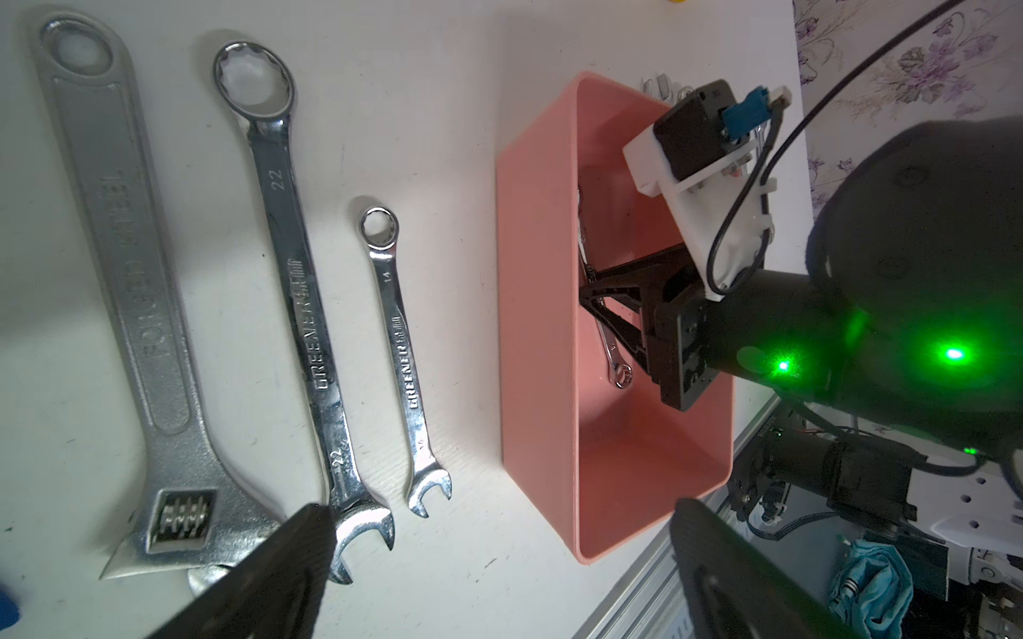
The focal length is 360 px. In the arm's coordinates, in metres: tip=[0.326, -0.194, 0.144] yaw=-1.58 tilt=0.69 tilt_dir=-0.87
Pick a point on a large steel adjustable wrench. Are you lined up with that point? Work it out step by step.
Large steel adjustable wrench: at (200, 522)
Spot straight below the gripper: (386, 400)
Offset right in the picture ≈ -0.084 m
Offset up in the picture ≈ -0.038 m
Picture right, in the arm's axes = (cos(yaw), sin(yaw)) = (cos(-1.58), sin(-1.58)) = (-0.009, -1.000)
Picture up, in the arm's axes = (-sin(yaw), cos(yaw)) = (1.000, -0.009)
Move = offset right * picture right + offset up * picture up = -0.084 * (-0.009, -1.000) + (-0.038) * (1.000, -0.009) = (-0.037, 0.084) m
Target = tip + move = (0.326, -0.194) + (-0.037, 0.084) = (0.289, -0.110) m
Distance to move = sqrt((-0.037)^2 + 0.084^2) = 0.092 m
Lined up (within 0.02 m)? 0.092 >= 0.02, so no
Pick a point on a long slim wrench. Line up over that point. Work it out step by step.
Long slim wrench: at (360, 513)
Spot straight below the gripper: (386, 400)
Offset right in the picture ≈ -0.016 m
Offset up in the picture ≈ -0.057 m
Picture right, in the arm's axes = (cos(yaw), sin(yaw)) = (cos(-1.58), sin(-1.58)) = (-0.009, -1.000)
Picture up, in the arm's axes = (-sin(yaw), cos(yaw)) = (1.000, -0.009)
Move = offset right * picture right + offset up * picture up = -0.016 * (-0.009, -1.000) + (-0.057) * (1.000, -0.009) = (-0.057, 0.017) m
Target = tip + move = (0.326, -0.194) + (-0.057, 0.017) = (0.269, -0.177) m
Distance to move = sqrt((-0.057)^2 + 0.017^2) = 0.059 m
Lined up to begin with (within 0.02 m)? 0.059 >= 0.02, so no
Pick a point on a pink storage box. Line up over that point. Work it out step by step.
Pink storage box: at (605, 456)
Spot straight below the gripper: (386, 400)
Offset right in the picture ≈ 0.162 m
Offset up in the picture ≈ -0.062 m
Picture right, in the arm's axes = (cos(yaw), sin(yaw)) = (cos(-1.58), sin(-1.58)) = (-0.009, -1.000)
Picture up, in the arm's axes = (-sin(yaw), cos(yaw)) = (1.000, -0.009)
Move = offset right * picture right + offset up * picture up = 0.162 * (-0.009, -1.000) + (-0.062) * (1.000, -0.009) = (-0.063, -0.161) m
Target = tip + move = (0.326, -0.194) + (-0.063, -0.161) = (0.263, -0.355) m
Distance to move = sqrt((-0.063)^2 + (-0.161)^2) = 0.173 m
Lined up to begin with (within 0.02 m)? 0.173 >= 0.02, so no
